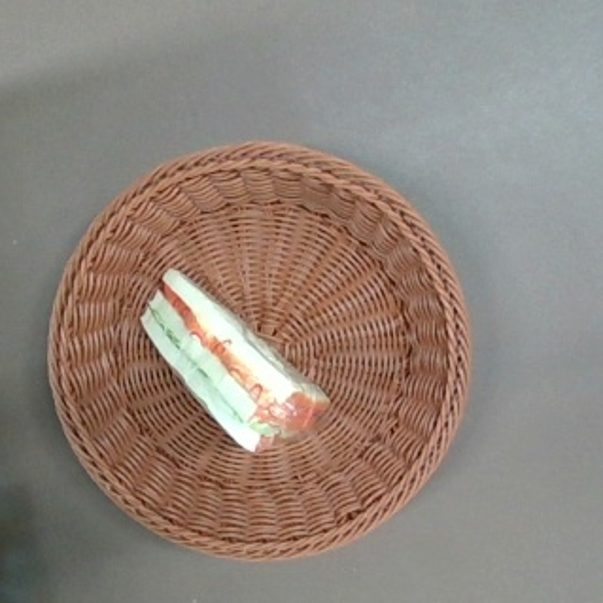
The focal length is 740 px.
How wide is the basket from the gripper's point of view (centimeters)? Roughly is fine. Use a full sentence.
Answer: Width-wise, the basket comes in at 29 cm.
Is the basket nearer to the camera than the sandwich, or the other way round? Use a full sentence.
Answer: For the sandwich versus the basket, closer to the camera is the sandwich.
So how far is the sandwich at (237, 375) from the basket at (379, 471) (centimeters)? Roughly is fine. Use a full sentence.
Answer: The segment joining the sandwich and the basket has a length of 15 cm.
